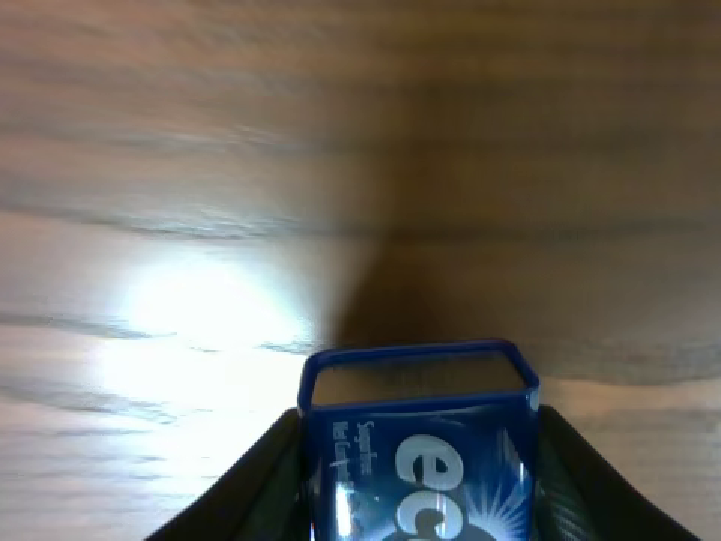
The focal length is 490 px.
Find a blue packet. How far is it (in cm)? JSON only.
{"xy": [419, 412], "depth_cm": 7.7}
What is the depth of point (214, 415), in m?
0.108
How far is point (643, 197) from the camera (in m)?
0.096
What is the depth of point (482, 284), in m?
0.101
